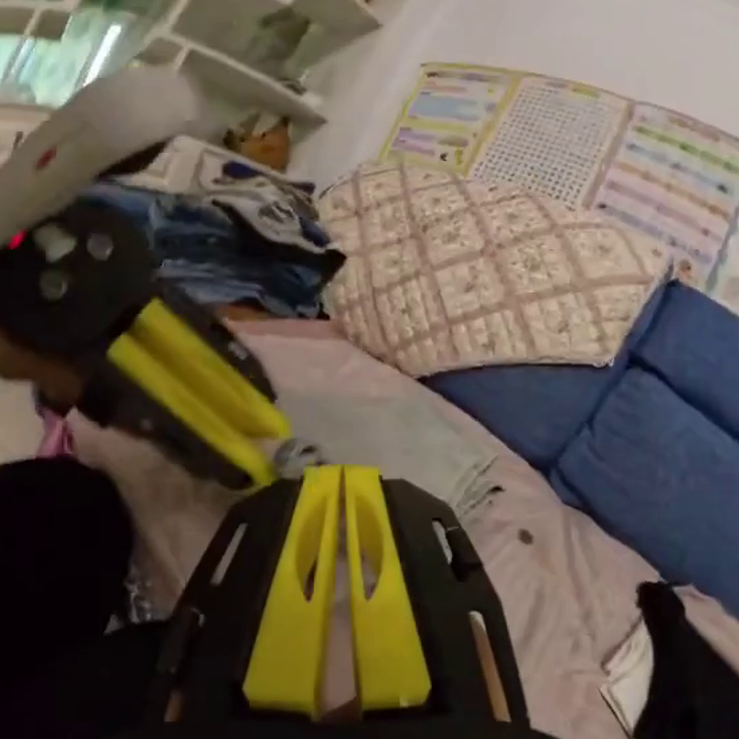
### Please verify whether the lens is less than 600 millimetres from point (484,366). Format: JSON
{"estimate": false}

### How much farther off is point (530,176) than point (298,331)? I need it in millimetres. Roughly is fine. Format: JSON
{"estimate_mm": 407}

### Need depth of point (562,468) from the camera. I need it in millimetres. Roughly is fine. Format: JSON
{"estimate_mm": 835}

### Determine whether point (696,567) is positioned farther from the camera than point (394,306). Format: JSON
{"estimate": false}

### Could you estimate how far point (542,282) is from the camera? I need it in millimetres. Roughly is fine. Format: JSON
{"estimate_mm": 942}

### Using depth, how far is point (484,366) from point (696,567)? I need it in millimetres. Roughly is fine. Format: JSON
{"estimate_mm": 699}

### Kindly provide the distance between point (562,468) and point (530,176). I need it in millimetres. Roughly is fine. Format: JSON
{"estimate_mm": 1267}

